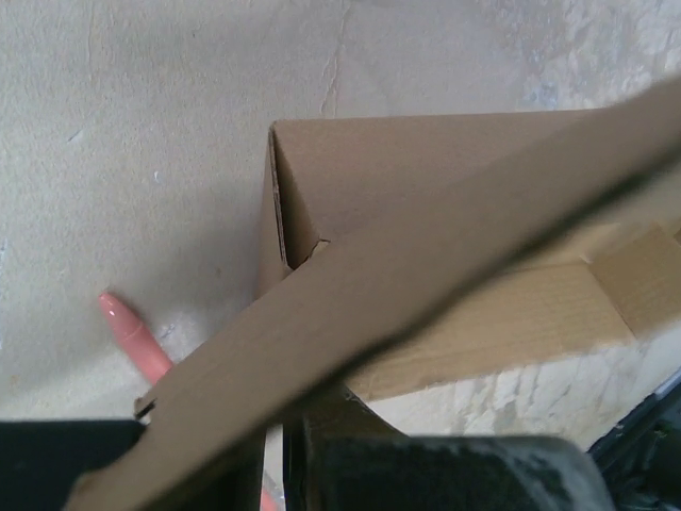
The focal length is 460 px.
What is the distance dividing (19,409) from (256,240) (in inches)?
4.11

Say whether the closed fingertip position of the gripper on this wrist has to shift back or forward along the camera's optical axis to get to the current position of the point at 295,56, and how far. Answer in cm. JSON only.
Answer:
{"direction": "forward", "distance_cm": 3.8}

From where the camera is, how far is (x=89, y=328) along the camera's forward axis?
0.158 meters

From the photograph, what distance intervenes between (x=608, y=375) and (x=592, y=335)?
7.90 inches

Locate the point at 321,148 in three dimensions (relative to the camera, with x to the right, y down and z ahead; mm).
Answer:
(-5, -29, 125)

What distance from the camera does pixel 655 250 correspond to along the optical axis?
220mm

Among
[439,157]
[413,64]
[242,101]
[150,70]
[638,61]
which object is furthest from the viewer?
[638,61]

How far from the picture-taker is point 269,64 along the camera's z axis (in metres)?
0.179

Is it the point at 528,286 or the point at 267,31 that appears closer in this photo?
the point at 267,31

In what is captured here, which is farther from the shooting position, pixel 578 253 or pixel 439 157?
pixel 578 253

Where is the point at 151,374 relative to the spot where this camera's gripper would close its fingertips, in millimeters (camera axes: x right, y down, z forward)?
(-53, 20, 20)

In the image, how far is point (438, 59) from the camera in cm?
22.7

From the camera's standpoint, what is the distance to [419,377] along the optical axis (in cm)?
19.3

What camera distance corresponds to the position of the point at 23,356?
0.147 meters

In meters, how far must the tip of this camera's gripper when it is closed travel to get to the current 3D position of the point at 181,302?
0.053

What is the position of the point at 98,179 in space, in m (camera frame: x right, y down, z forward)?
(-0.083, -0.026, 0.152)

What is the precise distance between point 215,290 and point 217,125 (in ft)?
0.212

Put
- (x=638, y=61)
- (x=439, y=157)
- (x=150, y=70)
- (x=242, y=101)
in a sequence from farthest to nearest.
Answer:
(x=638, y=61) → (x=242, y=101) → (x=150, y=70) → (x=439, y=157)

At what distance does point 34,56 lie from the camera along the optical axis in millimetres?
136

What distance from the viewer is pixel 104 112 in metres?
0.149

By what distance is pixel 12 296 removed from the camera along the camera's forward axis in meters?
0.143

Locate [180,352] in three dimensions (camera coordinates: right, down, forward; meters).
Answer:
(-0.064, 0.039, 0.178)

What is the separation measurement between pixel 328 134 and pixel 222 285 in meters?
0.084

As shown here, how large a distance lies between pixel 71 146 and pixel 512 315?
192 millimetres

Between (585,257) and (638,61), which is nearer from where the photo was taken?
(585,257)

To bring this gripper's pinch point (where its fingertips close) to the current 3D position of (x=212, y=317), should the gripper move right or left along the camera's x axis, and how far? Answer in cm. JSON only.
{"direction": "left", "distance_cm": 3.4}

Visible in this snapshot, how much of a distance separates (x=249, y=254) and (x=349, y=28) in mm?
106
